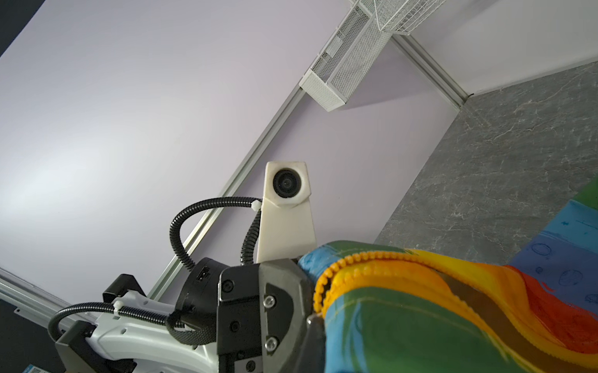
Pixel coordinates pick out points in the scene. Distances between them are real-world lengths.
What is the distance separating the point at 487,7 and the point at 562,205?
403mm

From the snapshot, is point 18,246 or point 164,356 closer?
point 164,356

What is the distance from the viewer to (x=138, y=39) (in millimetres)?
666

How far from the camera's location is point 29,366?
0.75 meters

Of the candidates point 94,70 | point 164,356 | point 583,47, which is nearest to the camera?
point 164,356

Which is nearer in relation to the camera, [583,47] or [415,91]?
[583,47]

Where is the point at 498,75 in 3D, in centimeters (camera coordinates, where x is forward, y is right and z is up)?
(58.7, 48.8, 25.5)

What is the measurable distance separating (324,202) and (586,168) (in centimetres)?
51.8

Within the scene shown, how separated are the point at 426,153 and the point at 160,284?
0.78 meters

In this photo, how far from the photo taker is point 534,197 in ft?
1.16

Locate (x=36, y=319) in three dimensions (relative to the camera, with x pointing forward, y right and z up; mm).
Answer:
(706, -621, -299)

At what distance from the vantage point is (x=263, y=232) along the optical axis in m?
0.20

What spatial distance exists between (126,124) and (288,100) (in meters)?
0.39

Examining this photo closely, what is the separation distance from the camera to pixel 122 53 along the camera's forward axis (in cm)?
66.6

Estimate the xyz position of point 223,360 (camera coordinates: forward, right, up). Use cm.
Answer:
(16.9, -4.5, -10.1)

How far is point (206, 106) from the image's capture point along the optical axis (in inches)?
27.02

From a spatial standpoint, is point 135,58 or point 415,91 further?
point 415,91

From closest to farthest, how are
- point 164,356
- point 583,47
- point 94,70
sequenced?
point 164,356
point 583,47
point 94,70

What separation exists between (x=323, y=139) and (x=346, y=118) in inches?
3.43

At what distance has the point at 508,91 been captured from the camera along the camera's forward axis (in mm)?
540

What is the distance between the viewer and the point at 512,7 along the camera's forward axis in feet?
1.49

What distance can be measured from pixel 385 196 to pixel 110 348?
63.4 centimetres

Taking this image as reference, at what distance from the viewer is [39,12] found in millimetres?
650
